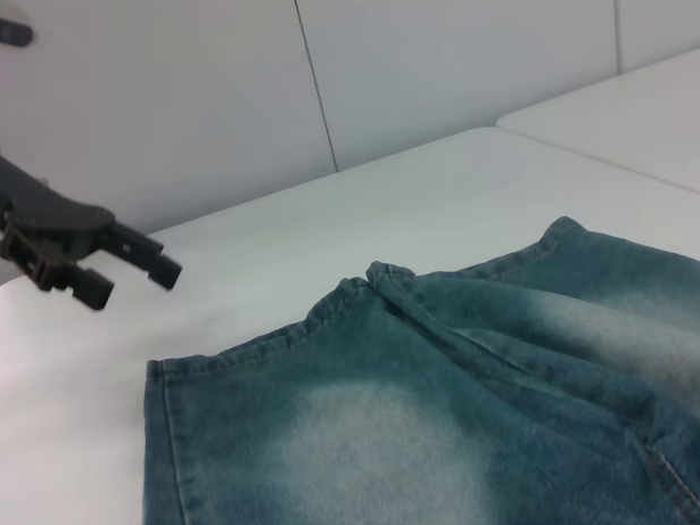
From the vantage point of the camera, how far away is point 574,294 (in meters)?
0.457

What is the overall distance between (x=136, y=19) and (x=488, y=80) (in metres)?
0.414

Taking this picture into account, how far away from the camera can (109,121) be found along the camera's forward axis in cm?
73.2

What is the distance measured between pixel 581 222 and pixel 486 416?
259mm

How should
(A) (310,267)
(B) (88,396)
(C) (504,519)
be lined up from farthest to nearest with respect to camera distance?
(A) (310,267)
(B) (88,396)
(C) (504,519)

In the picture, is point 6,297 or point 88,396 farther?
point 6,297

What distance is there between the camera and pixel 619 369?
13.80 inches

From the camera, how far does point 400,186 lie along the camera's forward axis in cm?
73.2

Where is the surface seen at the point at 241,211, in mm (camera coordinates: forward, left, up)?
(776, 122, 58)

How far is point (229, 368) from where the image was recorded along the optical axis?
1.535 feet

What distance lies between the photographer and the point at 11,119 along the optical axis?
27.54 inches

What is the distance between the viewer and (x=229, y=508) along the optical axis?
352 millimetres

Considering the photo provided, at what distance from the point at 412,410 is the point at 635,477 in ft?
0.408

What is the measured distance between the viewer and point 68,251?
16.90 inches

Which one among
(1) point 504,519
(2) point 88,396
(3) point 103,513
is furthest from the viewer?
(2) point 88,396

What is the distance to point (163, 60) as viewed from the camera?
2.379 feet

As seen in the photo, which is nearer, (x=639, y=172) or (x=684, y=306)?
(x=684, y=306)

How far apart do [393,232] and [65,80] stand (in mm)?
368

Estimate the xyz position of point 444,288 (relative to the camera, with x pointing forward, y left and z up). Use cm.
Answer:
(46.2, -6.3, -1.8)

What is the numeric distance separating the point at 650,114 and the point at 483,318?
44.4 centimetres

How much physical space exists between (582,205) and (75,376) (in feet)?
1.403

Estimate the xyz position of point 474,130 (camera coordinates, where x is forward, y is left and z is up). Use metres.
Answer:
(0.847, -0.152, 0.162)

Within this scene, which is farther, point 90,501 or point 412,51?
point 412,51
